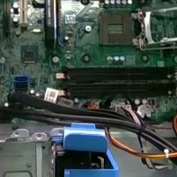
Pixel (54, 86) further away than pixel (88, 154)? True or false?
True.
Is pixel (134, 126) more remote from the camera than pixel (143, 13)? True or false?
False.
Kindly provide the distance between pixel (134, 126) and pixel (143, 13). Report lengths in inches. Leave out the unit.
6.2
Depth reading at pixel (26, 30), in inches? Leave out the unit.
17.2
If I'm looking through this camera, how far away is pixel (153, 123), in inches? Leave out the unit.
17.5
